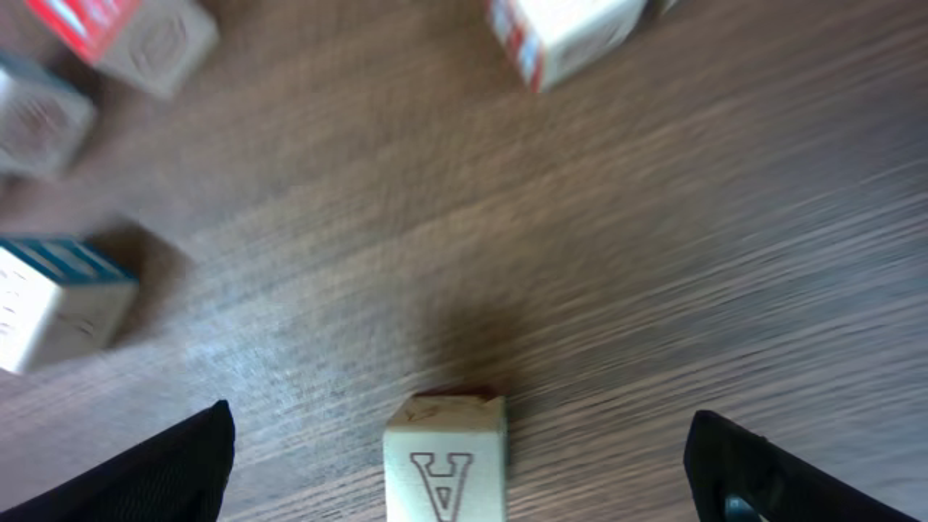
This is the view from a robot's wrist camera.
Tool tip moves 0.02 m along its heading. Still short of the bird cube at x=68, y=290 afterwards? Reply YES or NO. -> YES
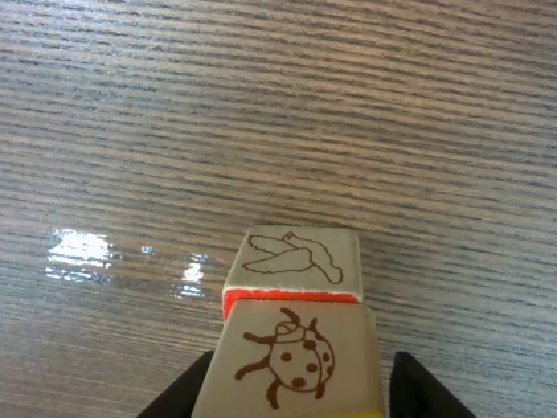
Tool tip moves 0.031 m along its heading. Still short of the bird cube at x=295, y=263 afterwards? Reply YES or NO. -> NO
